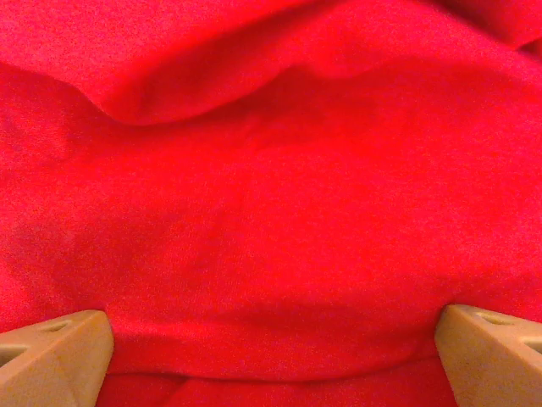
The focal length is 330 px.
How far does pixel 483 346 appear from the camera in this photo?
74 millimetres

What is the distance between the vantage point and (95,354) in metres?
0.087

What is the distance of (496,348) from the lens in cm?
6.9

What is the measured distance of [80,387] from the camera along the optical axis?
81 mm

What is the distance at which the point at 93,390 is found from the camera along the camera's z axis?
86 millimetres

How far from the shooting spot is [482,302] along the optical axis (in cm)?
10.0

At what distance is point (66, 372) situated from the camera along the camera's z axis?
2.97 inches

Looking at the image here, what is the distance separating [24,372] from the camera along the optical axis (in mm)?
63

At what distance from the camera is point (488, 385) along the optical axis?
0.239 ft
